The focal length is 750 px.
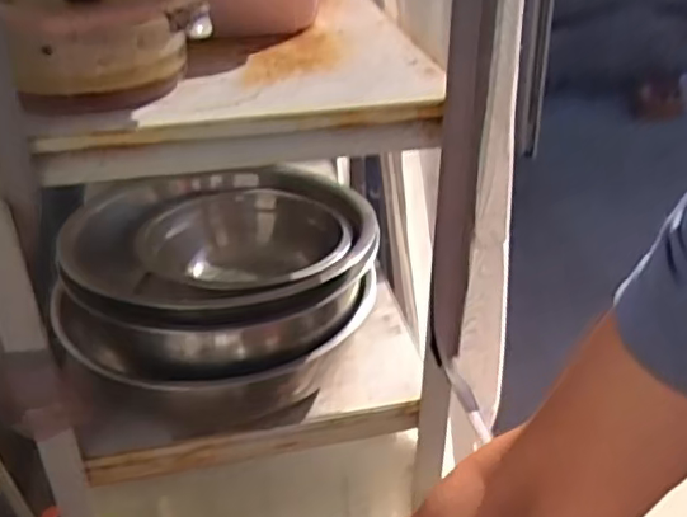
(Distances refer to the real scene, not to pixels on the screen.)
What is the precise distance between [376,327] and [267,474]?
18.2cm

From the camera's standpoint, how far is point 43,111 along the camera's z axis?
0.486 m

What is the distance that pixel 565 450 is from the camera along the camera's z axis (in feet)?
1.129

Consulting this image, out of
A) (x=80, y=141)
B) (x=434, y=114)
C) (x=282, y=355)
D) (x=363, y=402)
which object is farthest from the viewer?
(x=363, y=402)

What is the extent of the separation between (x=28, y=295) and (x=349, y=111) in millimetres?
255

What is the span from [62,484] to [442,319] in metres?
0.398

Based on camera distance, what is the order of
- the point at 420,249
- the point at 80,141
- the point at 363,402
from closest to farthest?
1. the point at 80,141
2. the point at 363,402
3. the point at 420,249

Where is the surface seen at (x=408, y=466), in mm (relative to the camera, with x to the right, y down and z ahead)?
(64, 206, 736)

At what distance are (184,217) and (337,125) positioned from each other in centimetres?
25.3

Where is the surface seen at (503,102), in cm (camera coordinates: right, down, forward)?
(11.0, -10.8, 51.6)

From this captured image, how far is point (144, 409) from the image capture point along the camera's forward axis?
0.633m

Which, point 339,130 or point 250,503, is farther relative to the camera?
point 250,503

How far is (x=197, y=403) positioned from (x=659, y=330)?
0.426m

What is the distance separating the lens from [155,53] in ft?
1.668

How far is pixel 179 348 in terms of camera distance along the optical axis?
1.929 feet

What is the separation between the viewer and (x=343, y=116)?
0.512 meters

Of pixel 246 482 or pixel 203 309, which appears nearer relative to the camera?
pixel 203 309

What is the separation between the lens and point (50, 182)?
48.9 cm

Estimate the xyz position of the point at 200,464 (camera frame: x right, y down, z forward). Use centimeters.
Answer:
(-12.6, 18.1, 66.0)

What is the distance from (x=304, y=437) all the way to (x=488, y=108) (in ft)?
1.101

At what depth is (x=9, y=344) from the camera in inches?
21.37

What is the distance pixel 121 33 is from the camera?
1.575 ft
